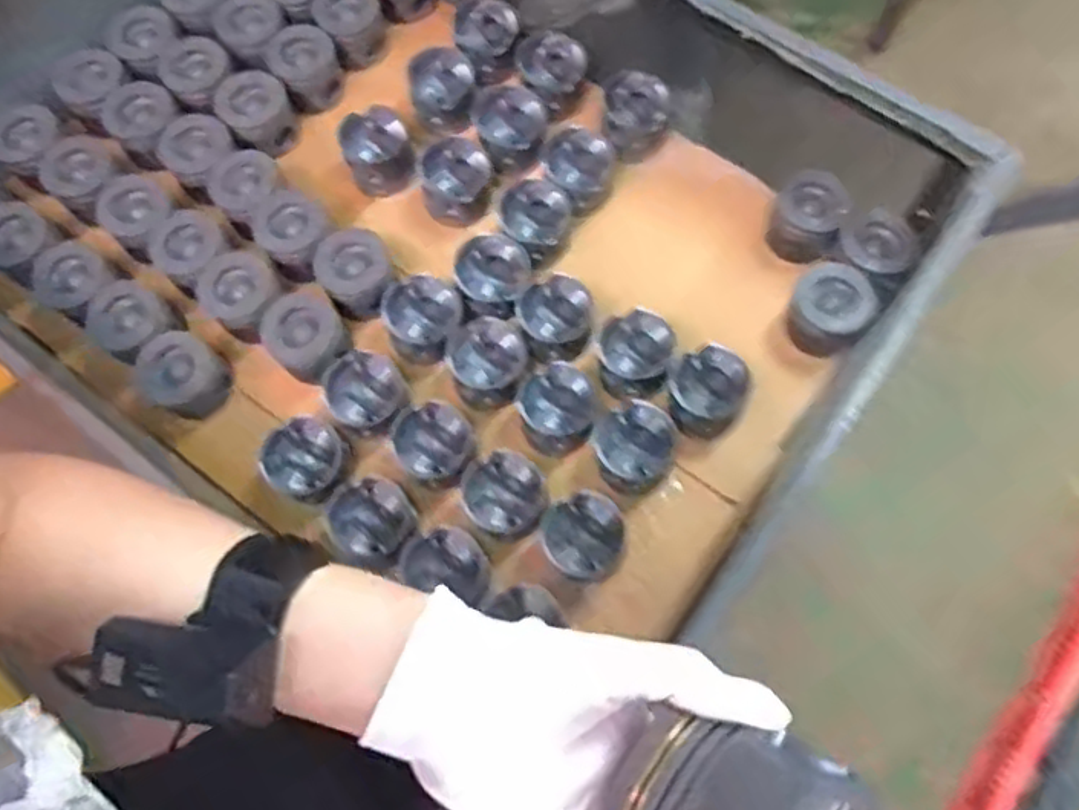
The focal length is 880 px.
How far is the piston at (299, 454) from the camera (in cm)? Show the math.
Opposite edges: (258, 459), (353, 459)
True span ~ 10.8 cm
Span in pixels = 353 - 258 = 95 px
Depth = focal length * true span / span in pixels = 880 * 10.8 / 95 = 100.0 cm
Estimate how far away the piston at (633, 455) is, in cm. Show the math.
Opposite edges: (633, 401), (633, 497)
True span ~ 11.1 cm
Span in pixels = 497 - 401 = 96 px
Depth = focal length * true span / span in pixels = 880 * 11.1 / 96 = 101.8 cm
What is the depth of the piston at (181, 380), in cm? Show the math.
Opposite edges: (132, 374), (231, 374)
True span ~ 11.8 cm
Span in pixels = 231 - 132 = 99 px
Depth = focal length * true span / span in pixels = 880 * 11.8 / 99 = 104.9 cm
